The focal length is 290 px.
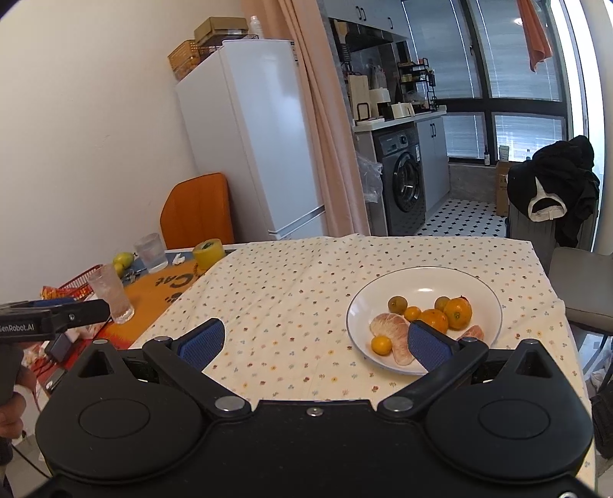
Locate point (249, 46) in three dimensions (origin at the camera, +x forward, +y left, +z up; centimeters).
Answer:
(92.9, 26.9, 84.8)

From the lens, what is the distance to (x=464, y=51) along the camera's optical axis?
188.4cm

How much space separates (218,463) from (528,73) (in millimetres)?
2884

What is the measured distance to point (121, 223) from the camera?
3.833ft

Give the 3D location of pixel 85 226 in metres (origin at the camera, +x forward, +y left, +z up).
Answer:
(1.023, 1.082, 0.124)

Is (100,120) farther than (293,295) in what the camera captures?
Yes

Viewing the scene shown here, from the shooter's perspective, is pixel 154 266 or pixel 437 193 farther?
pixel 437 193

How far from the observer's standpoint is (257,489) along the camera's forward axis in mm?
34

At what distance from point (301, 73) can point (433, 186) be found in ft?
5.323

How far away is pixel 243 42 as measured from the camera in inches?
35.61

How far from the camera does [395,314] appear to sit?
364 mm

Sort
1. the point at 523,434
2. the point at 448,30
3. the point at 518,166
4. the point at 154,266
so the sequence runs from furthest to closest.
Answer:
the point at 448,30, the point at 518,166, the point at 154,266, the point at 523,434

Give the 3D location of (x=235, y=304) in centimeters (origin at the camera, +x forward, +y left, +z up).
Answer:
(51.4, 14.8, -9.5)

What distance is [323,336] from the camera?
0.395 meters

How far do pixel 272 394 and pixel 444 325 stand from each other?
0.225m

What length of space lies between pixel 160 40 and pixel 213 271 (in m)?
1.410

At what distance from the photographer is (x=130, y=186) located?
1171mm

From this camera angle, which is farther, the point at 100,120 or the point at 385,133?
the point at 385,133

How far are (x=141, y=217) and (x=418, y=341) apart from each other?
147.7 cm

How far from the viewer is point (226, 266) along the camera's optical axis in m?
0.649

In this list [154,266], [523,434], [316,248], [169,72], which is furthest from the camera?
[169,72]

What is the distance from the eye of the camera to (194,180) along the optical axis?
1303mm

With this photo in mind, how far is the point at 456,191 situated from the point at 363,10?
6.247 ft
